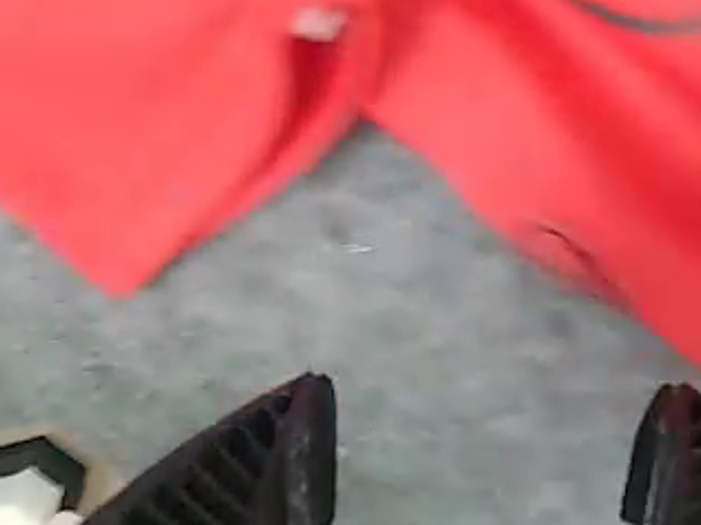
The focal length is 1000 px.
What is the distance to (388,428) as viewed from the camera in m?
0.233

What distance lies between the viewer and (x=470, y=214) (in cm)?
21.4

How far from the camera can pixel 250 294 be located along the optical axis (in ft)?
0.727

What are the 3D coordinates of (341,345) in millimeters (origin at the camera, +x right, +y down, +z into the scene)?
(-2, 19, 225)

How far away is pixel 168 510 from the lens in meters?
0.108

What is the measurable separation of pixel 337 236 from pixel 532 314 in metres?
0.047

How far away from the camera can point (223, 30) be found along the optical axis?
20.1 centimetres

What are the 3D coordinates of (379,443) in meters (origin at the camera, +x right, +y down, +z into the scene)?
(0.007, 0.042, 0.234)

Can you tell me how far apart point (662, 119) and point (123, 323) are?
0.124 m

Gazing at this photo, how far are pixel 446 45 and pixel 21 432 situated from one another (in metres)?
0.130

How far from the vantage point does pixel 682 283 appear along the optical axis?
8.50 inches

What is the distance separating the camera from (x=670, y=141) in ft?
0.679

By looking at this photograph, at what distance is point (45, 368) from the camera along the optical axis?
0.754 ft

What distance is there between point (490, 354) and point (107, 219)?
0.089 metres

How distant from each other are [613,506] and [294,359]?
85mm

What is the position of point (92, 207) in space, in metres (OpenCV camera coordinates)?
(-0.054, -0.012, 0.215)

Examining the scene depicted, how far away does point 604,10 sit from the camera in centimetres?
19.9

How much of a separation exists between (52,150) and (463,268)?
0.294 feet
